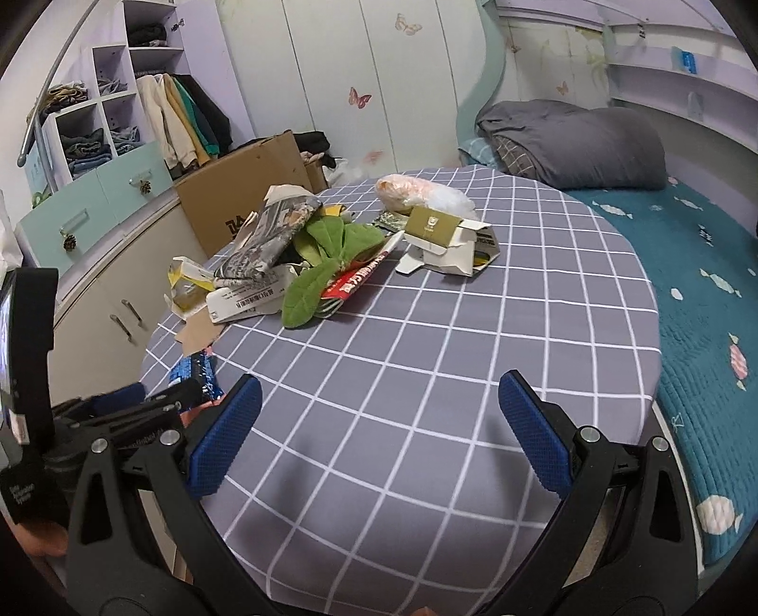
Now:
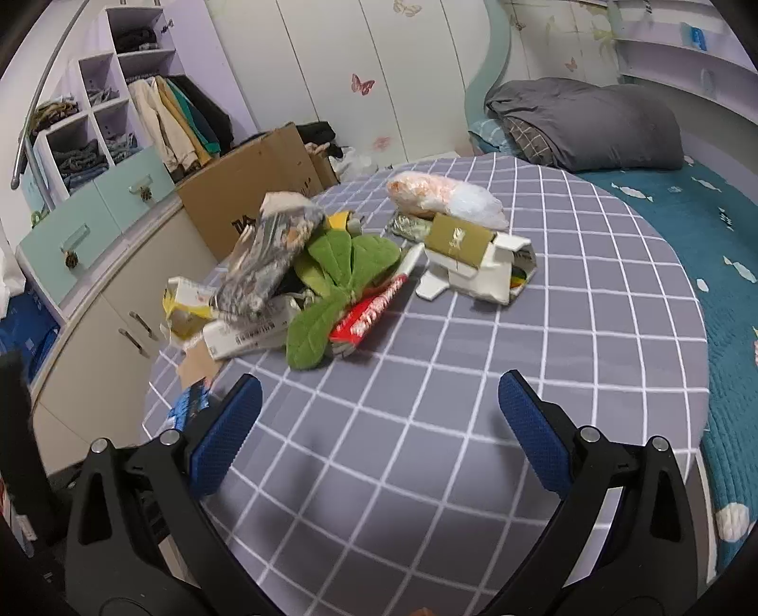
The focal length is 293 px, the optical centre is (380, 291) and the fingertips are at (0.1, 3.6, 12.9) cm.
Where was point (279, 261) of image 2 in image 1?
[282, 235]
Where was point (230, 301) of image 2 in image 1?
[236, 268]
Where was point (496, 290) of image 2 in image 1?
[461, 264]
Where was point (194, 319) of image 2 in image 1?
[195, 292]
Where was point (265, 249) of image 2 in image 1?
[269, 229]
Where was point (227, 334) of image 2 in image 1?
[229, 299]
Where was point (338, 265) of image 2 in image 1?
[331, 242]
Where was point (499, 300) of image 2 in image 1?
[464, 272]
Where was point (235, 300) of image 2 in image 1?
[241, 266]
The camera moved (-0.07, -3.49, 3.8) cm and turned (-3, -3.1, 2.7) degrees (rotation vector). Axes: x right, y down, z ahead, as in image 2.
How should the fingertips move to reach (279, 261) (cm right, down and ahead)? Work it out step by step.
Match in image 1: (282, 235)
Lens distortion: small
Corrected for the turn = (282, 235) rotated by (3, 3.1, -2.7) degrees = (296, 224)
Shift in y = 224 - 261 = -37 px
Pixels from centre = 224 - 291 = -67 px
Depth = (focal length * move down - pixels from centre * move ahead) / shift = (293 * (-3.49) - (-67) * 3.8) / (-37) = (-1022.57 - (-254.6)) / (-37) = -767.97 / (-37) = 20.8 cm
Right of the camera ≈ -7.5 cm
Down from the camera ≈ -2.2 cm
From the fingertips = (right, down, depth) - fingertips = (-7.5, -2.2, 20.8) - (0.1, 3.6, 12.9) = (-7.6, -5.8, 7.9) cm
If I closed now, would that point be between the fingertips? no
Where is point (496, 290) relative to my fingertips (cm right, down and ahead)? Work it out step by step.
Match in image 1: (461, 264)
Lens distortion: small
Corrected for the turn = (461, 264) rotated by (3, 3.1, -2.7) degrees = (477, 244)
Shift in y = 244 - 290 = -46 px
Pixels from centre = 244 - 291 = -47 px
Depth = (focal length * move down - pixels from centre * move ahead) / shift = (293 * (-3.49) - (-47) * 3.8) / (-46) = (-1022.57 - (-178.6)) / (-46) = -843.97 / (-46) = 18.3 cm
Right of the camera ≈ 7.6 cm
Down from the camera ≈ -0.1 cm
From the fingertips = (right, down, depth) - fingertips = (7.6, -0.1, 18.3) - (0.1, 3.6, 12.9) = (7.5, -3.7, 5.4) cm
If I closed now, would that point be between the fingertips? no
